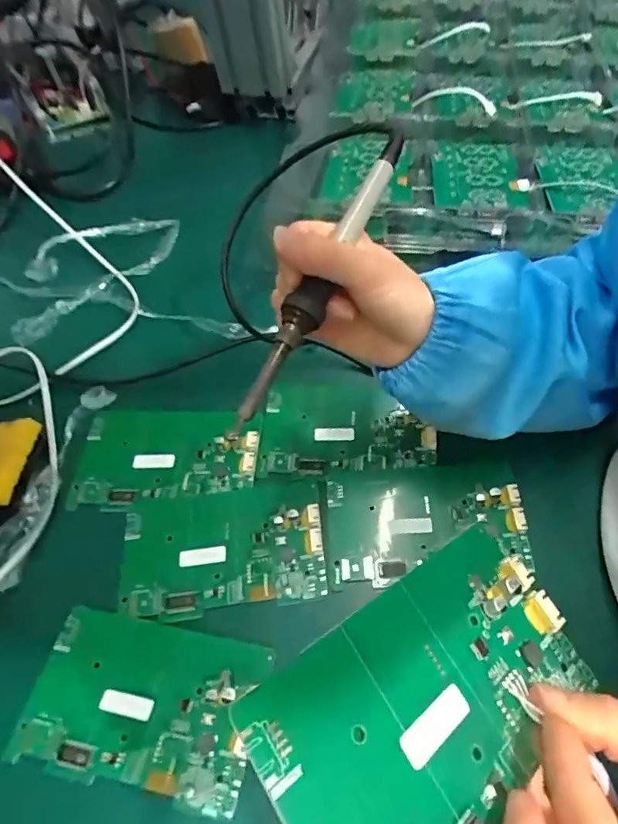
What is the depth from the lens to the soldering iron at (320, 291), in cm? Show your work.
Opposite edges: (391, 132), (254, 415)
Actual size parallel to the image plane ≈ 16.9 cm
Apparent size = √((391 - 254)² + (415 - 132)²) = 314 px
Focal length ≈ 500 px
Depth = focal length × actual size / apparent size = 500 × 16.9 / 314 = 26.9 cm
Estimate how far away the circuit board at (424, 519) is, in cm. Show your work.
Opposite edges: (323, 532), (525, 520)
Actual size parallel to the image plane ≈ 13.8 cm
Apparent size = √((525 - 323)² + (532 - 520)²) = 202 px
Depth = focal length × actual size / apparent size = 500 × 13.8 / 202 = 34.2 cm
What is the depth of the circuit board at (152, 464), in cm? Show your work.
Opposite edges: (76, 462), (258, 460)
Actual size parallel to the image plane ≈ 13.6 cm
Apparent size = √((258 - 76)² + (462 - 460)²) = 182 px
Depth = focal length × actual size / apparent size = 500 × 13.6 / 182 = 37.4 cm
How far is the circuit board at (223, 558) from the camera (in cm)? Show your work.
Opposite edges: (121, 565), (324, 538)
Actual size parallel to the image plane ≈ 13.6 cm
Apparent size = √((324 - 121)² + (565 - 538)²) = 205 px
Depth = focal length × actual size / apparent size = 500 × 13.6 / 205 = 33.2 cm
